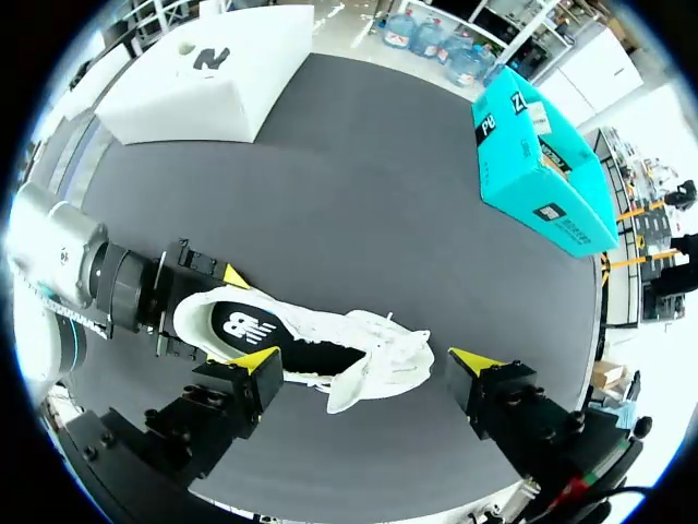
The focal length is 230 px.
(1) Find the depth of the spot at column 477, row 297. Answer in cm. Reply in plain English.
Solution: The camera is separated from the spot at column 477, row 297 by 34.0 centimetres.
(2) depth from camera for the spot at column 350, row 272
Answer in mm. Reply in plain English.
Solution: From the viewpoint of this photo, the spot at column 350, row 272 is 301 millimetres away.
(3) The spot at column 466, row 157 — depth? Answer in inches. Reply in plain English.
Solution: Looking through the camera, the spot at column 466, row 157 is about 14.8 inches away.
